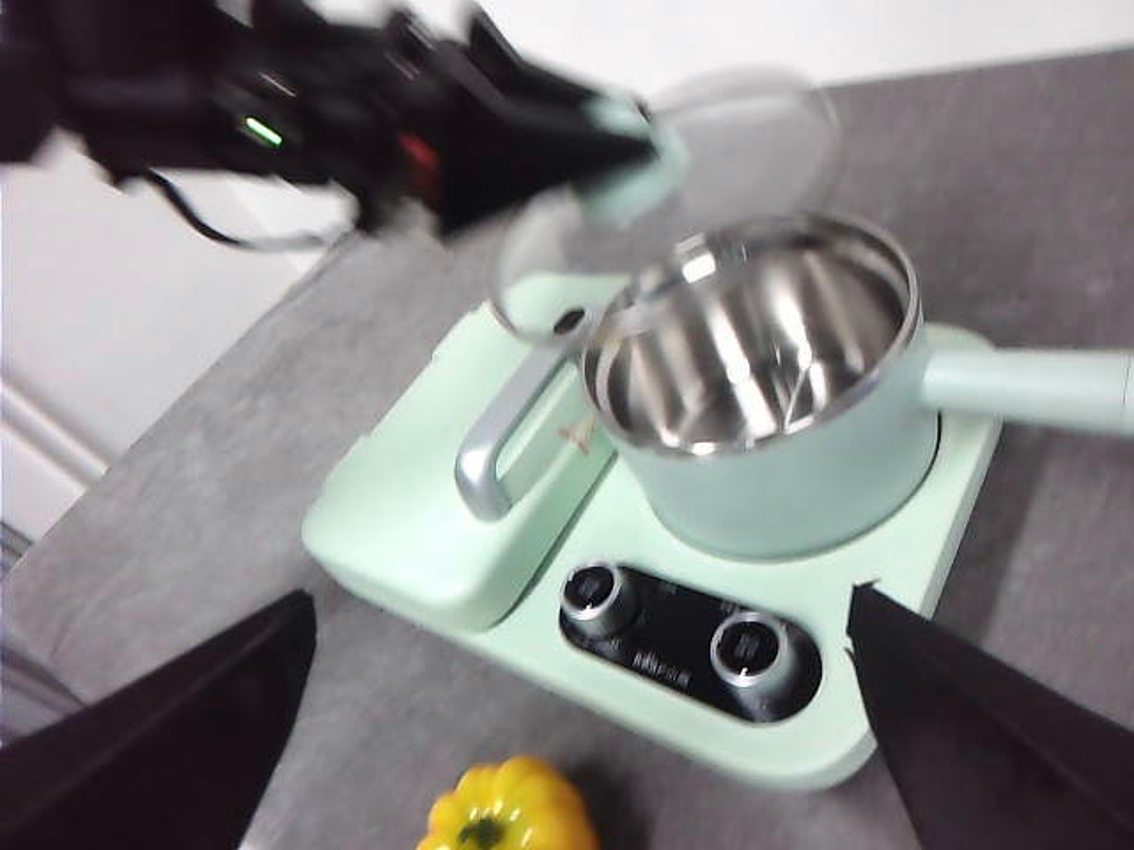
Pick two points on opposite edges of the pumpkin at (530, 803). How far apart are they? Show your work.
Real size: about 7.1 cm
Edge pixels: (434, 803), (583, 803)
Apparent size = 583 - 434 = 149 px
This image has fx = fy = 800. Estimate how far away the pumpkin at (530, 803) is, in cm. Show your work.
Distance = focal length * real size / apparent size = 800 * 7.1 / 149 = 38.1 cm
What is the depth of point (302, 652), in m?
0.118
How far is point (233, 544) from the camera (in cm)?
66.8
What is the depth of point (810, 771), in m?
0.312
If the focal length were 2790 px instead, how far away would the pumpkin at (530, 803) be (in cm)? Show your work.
Distance = focal length * real size / apparent size = 2790 * 7.1 / 149 = 132.9 cm
